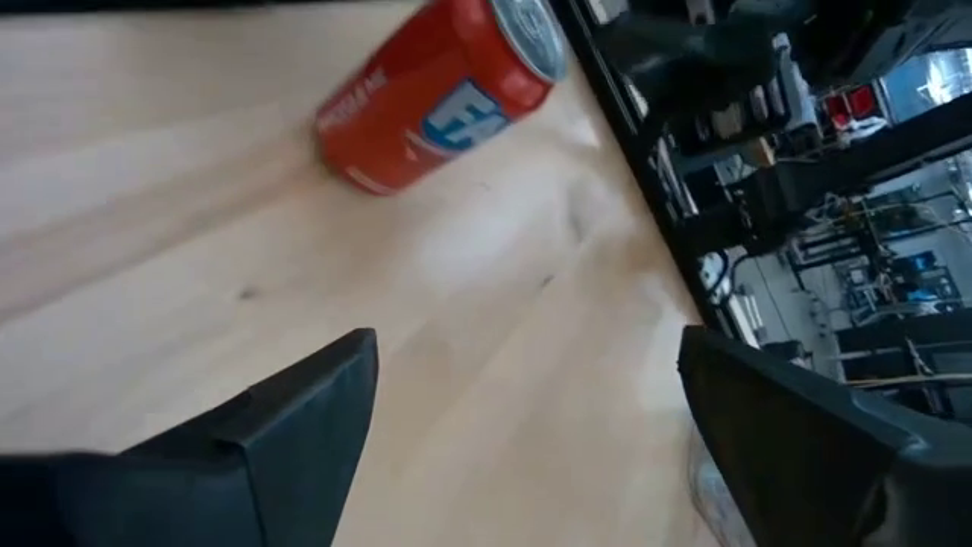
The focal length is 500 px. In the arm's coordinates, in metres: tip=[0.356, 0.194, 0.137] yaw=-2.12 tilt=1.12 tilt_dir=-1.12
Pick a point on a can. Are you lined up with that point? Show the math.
Can: pixel (441, 99)
Going straight down, the gripper lands at: (242, 438)
Gap right in the picture ≈ 0.013 m
Gap up in the picture ≈ 0.129 m
Picture right, in the arm's axes = (cos(yaw), sin(yaw)) = (cos(-2.12), sin(-2.12)) = (-0.522, -0.853)
Picture up, in the arm's axes = (-sin(yaw), cos(yaw)) = (0.853, -0.522)
Move = gap right · picture right + gap up · picture up = 0.013 · (-0.522, -0.853) + 0.129 · (0.853, -0.522) = (0.103, -0.078) m
Goal = tip + move = (0.356, 0.194) + (0.103, -0.078) = (0.459, 0.116) m
Length of the move = √(0.103² + (-0.078)²) = 0.129 m
Lined up (within 0.02 m)? 0.129 ≥ 0.02, so no
